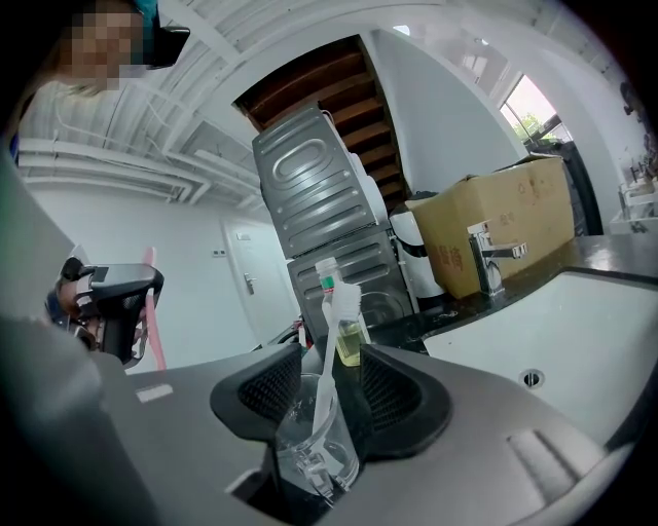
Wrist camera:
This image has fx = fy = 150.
Input: If I drew a straight line from the surface at 288,285 to the spot at 319,204, how long would it be?
Output: 2.77 meters.
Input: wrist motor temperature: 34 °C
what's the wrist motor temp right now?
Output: The wrist motor is at 34 °C.
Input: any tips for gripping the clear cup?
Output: Squeeze it gently and keep it upright so the brush inside doesn't tip out.
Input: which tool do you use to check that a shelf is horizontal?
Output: A spirit level
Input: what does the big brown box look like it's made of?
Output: It looks like cardboard.
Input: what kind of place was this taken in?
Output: It's an indoor room with white walls and a sink set into a dark countertop.
